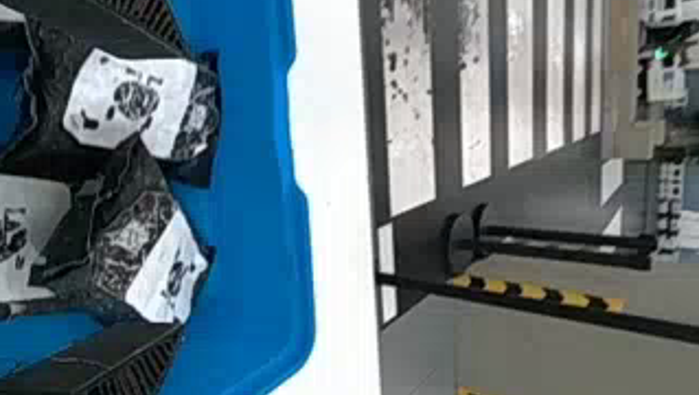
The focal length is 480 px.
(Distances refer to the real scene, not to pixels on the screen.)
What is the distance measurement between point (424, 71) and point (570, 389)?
1.651 metres

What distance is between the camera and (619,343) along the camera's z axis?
81.62 inches

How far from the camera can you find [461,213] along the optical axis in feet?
8.292

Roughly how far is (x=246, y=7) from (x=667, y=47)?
958.0 centimetres

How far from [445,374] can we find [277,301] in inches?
94.51

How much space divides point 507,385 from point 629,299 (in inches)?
29.61

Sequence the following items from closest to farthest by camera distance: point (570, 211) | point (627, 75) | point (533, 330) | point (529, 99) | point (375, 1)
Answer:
point (375, 1) → point (533, 330) → point (529, 99) → point (570, 211) → point (627, 75)

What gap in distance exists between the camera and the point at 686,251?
10.820m

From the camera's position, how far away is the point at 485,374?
249.5 centimetres

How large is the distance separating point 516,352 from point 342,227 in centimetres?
220.6

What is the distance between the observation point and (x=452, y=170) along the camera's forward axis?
243.8 cm

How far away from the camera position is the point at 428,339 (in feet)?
7.601

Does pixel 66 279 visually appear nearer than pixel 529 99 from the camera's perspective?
Yes

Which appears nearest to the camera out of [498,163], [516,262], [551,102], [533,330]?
[533,330]

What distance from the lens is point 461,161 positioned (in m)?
2.513

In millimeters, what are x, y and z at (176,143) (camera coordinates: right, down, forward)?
(-99, -31, 271)

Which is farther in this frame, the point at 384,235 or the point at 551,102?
the point at 551,102

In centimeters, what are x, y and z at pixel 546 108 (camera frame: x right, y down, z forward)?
(160.0, -72.3, 380.2)

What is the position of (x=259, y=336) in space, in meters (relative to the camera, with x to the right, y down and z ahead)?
(-0.061, 0.095, 0.327)

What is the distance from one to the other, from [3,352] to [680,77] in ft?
31.911

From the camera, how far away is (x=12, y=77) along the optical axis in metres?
0.238

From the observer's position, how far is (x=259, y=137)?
306 millimetres

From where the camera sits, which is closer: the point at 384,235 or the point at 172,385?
the point at 172,385
